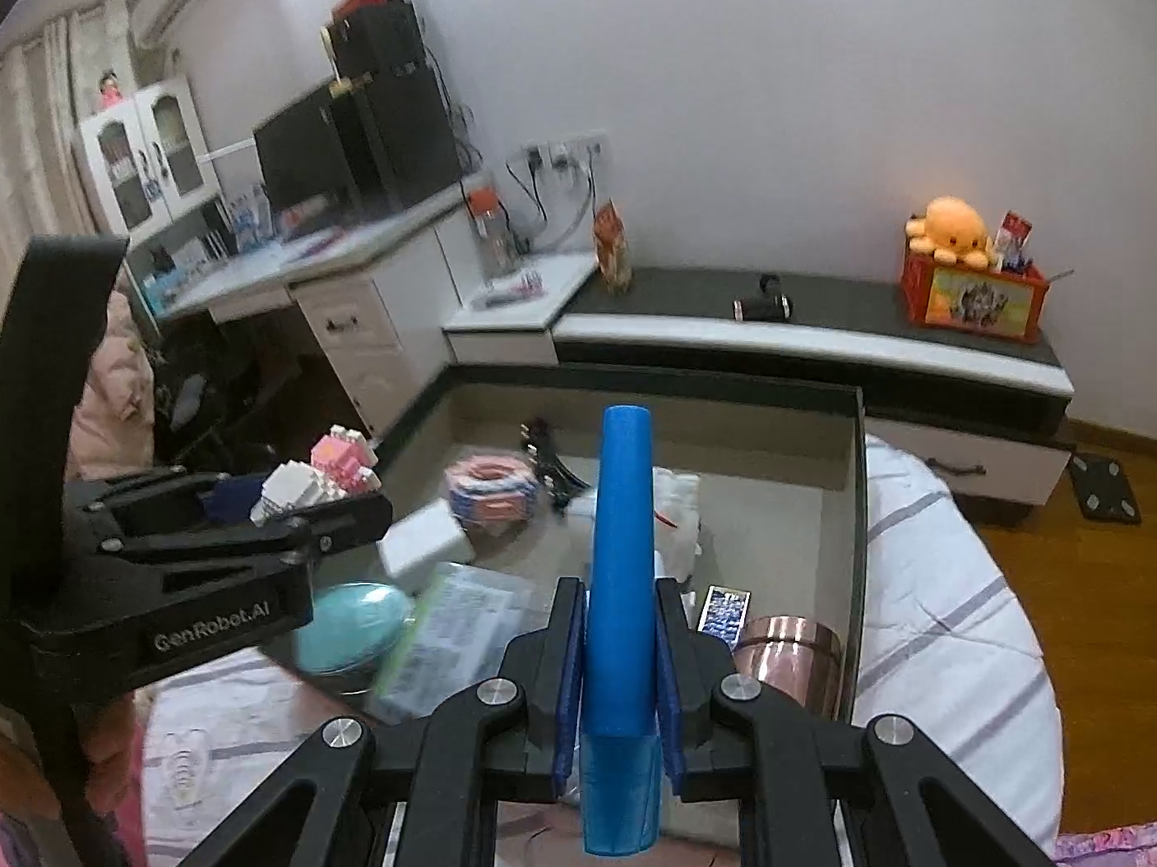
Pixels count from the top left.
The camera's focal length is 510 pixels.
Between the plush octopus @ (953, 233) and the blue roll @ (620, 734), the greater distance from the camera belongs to the plush octopus.
